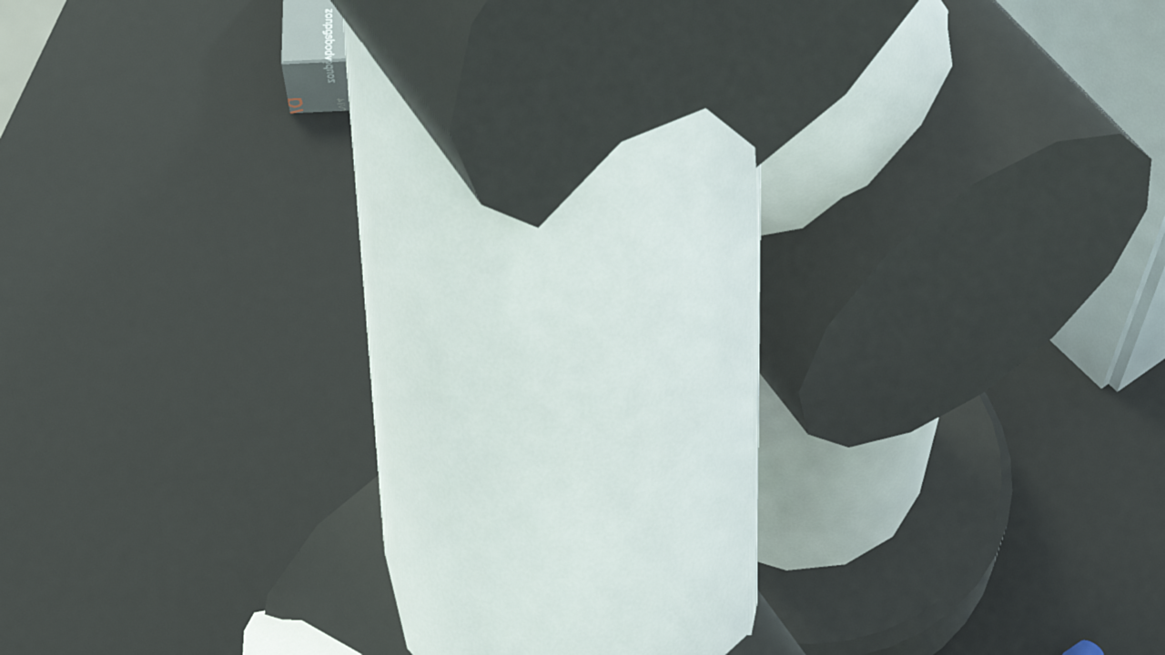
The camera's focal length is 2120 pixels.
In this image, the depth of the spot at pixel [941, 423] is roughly 69 cm.
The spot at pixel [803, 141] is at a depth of 46 cm.
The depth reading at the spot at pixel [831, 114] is 46 cm.
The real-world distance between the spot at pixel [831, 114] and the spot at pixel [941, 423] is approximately 25 cm.
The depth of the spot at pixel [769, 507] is 63 cm.
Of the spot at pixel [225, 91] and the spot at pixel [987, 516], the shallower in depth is the spot at pixel [987, 516].
